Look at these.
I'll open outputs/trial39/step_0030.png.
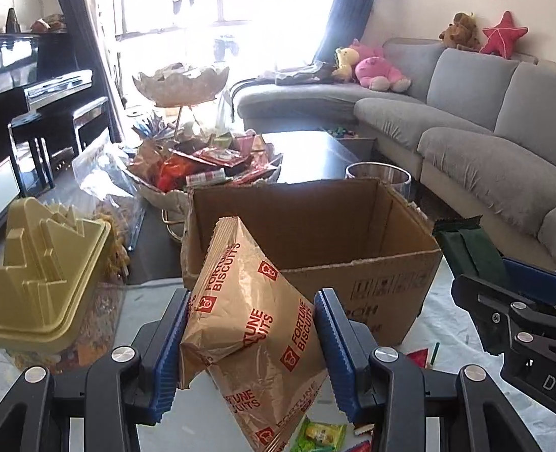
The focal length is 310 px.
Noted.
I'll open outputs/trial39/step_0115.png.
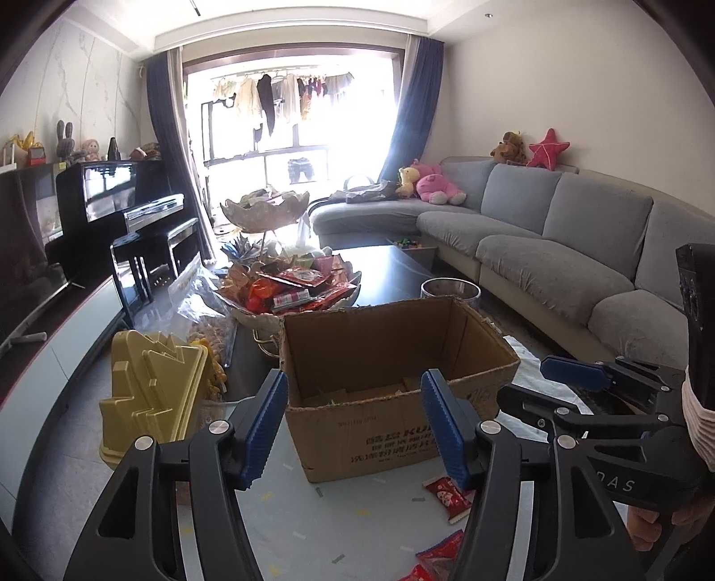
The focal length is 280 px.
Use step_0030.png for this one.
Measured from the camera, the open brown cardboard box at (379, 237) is 0.39 m away.
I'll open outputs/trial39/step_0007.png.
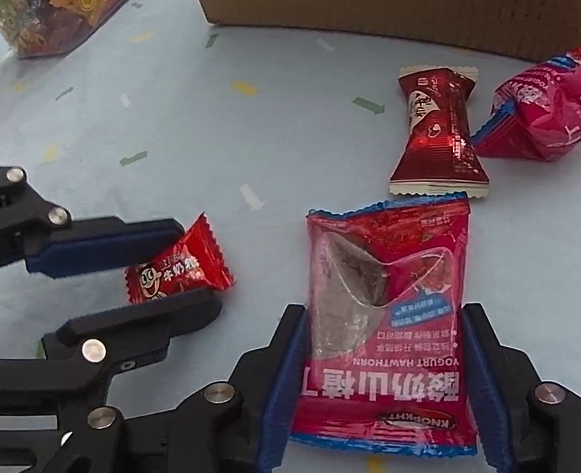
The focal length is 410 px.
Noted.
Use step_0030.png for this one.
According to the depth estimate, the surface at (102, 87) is 2.06 m from the camera.
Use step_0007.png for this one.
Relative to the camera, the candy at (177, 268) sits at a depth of 0.14 m.
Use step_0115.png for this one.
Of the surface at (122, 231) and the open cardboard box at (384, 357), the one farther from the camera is the surface at (122, 231).
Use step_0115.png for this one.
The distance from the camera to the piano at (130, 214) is 1.08 m.
